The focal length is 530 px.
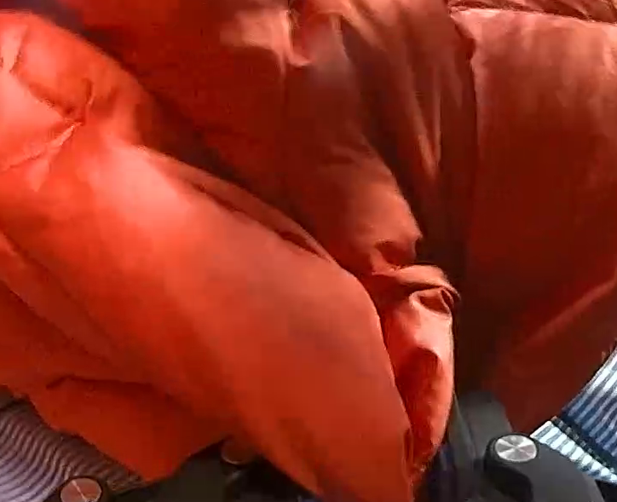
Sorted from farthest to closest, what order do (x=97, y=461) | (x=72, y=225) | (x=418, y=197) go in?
(x=97, y=461) → (x=418, y=197) → (x=72, y=225)

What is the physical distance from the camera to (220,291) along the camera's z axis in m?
0.072

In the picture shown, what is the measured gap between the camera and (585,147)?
0.087m

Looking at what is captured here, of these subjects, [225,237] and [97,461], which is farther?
[97,461]

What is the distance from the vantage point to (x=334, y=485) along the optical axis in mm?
74

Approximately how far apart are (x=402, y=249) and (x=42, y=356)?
6.8 cm

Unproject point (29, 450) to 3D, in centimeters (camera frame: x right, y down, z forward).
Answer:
(-8.4, 5.9, 13.4)

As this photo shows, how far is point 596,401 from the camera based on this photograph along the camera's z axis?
13.7 cm

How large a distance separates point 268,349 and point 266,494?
25 mm

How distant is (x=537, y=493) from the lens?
0.066m

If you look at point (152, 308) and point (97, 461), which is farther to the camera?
point (97, 461)

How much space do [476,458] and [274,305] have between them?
41 millimetres

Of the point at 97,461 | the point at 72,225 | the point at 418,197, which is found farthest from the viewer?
the point at 97,461

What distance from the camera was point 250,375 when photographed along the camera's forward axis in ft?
0.235

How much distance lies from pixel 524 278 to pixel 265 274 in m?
0.053

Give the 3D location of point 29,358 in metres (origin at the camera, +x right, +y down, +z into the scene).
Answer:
(-0.053, 0.020, 0.089)

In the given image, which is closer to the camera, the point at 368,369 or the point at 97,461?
the point at 368,369

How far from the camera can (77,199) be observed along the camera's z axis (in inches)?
2.74

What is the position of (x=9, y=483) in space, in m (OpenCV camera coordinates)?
(-0.090, 0.069, 0.128)

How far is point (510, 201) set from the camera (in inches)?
3.70

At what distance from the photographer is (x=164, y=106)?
0.084m

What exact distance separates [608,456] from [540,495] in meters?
0.087

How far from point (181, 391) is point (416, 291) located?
0.040 meters
